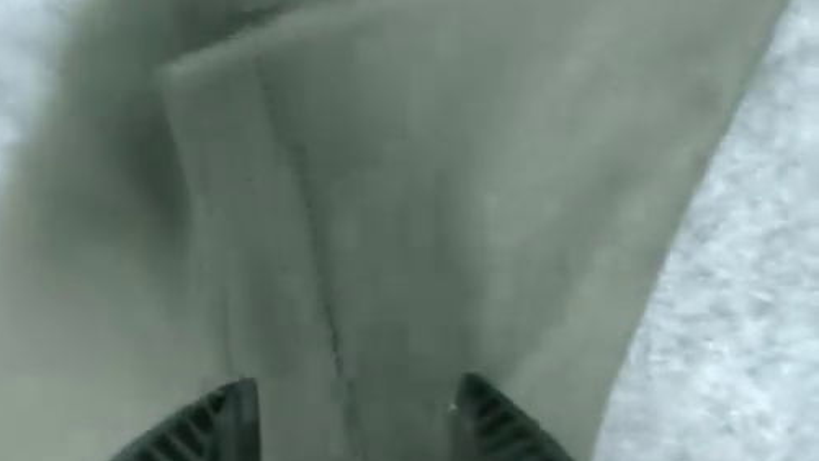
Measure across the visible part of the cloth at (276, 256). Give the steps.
True size ≈ 13.3 cm
Opposite edges: (28, 148), (603, 398)
Size in pixels = sqrt((603 - 28)^2 + (398 - 148)^2) = 627 px
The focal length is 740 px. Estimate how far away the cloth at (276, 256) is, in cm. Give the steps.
Distance from the camera = focal length * true size / size in pixels = 740 * 13.3 / 627 = 15.7 cm
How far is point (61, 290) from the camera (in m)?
0.17
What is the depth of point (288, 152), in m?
0.14
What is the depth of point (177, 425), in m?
0.11
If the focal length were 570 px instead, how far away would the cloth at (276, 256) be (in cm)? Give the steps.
Distance from the camera = focal length * true size / size in pixels = 570 * 13.3 / 627 = 12.1 cm
